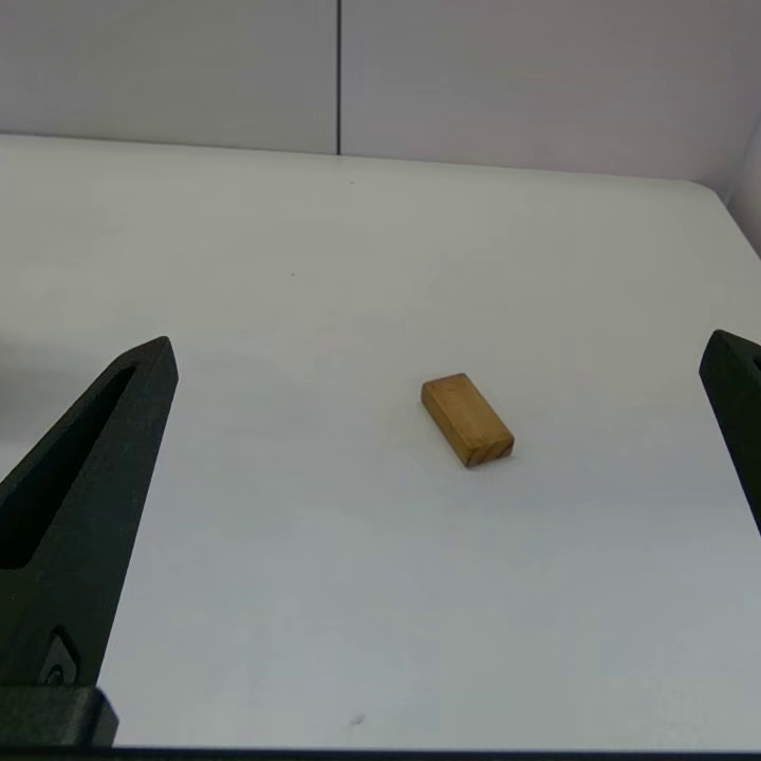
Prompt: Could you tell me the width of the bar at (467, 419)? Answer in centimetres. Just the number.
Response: 3.1

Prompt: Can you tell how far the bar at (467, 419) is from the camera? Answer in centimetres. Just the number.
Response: 37.0

